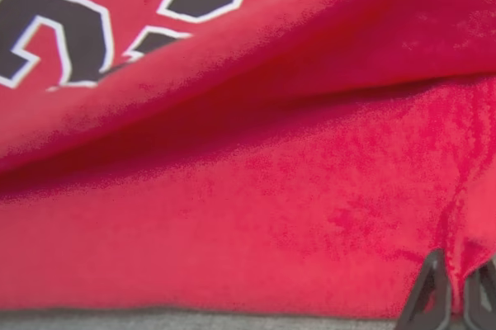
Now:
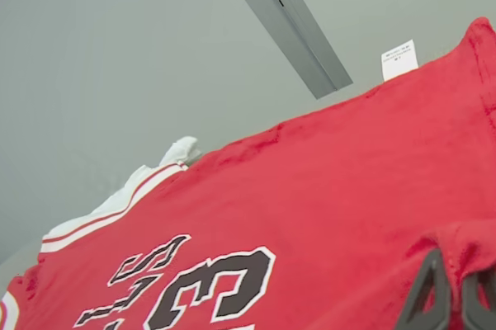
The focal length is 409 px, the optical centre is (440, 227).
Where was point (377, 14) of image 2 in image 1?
out of view
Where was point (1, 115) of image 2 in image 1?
out of view
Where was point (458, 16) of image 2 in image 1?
out of view
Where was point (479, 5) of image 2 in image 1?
out of view
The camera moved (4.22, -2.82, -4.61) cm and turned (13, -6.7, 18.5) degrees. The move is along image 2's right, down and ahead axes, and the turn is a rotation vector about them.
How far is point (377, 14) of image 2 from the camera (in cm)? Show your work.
In image 1: out of view, so can't triangulate
Depth ≈ 59.5 cm
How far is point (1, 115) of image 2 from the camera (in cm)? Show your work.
In image 1: out of view, so can't triangulate
Depth ≈ 67.1 cm
